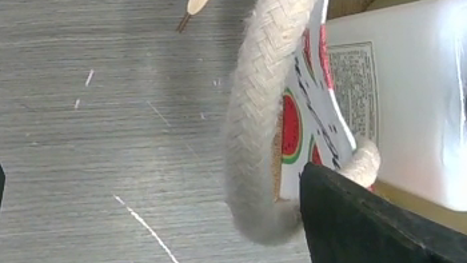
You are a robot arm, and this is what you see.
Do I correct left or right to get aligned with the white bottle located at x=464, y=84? right
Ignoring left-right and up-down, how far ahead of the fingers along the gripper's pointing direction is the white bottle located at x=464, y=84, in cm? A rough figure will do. 3 cm or so.
